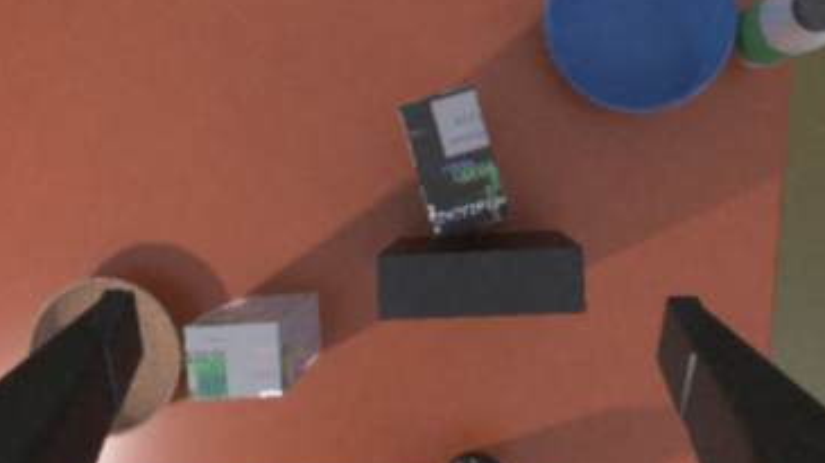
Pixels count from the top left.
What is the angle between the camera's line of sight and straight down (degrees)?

6

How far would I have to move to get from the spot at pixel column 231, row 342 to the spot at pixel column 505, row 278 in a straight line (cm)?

16.1

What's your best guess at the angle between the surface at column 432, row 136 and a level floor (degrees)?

0

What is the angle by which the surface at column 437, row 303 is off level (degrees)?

0

